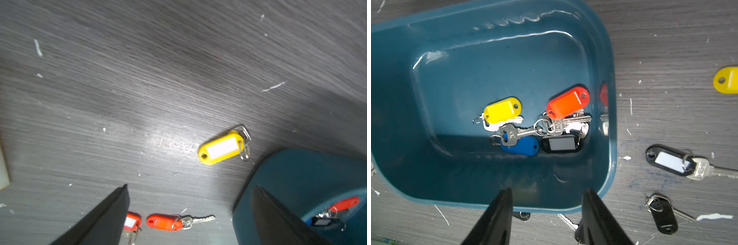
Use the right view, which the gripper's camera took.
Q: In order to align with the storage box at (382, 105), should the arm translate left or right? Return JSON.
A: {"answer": "left"}
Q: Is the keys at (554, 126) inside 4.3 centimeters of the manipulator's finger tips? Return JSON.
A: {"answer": false}
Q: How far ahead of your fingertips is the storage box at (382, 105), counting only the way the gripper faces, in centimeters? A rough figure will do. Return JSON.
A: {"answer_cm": 9}
